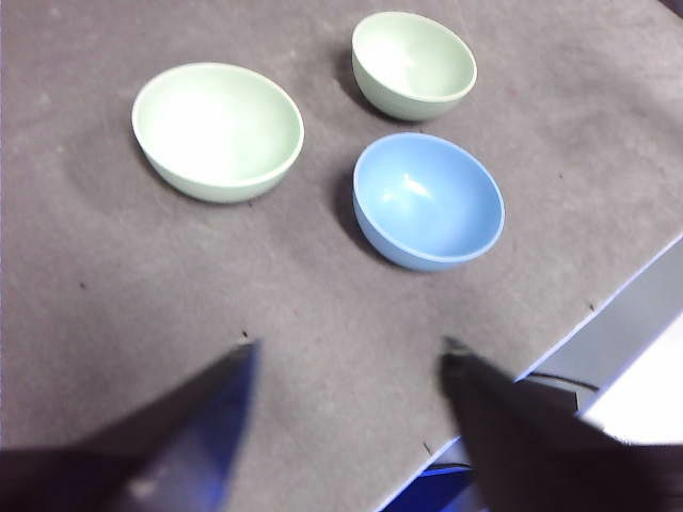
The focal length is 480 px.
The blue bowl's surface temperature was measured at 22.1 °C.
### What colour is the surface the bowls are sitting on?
Greyish brown

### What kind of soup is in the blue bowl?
There is no soup in it; the blue bowl is empty.

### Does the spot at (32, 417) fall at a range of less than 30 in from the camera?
Yes.

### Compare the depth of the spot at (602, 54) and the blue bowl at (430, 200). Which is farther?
The spot at (602, 54).

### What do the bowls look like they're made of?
They seem to be made of smooth, glossy plastic or ceramic.

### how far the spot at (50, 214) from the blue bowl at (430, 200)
12.9 in.

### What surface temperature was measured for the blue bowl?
22.1 °C

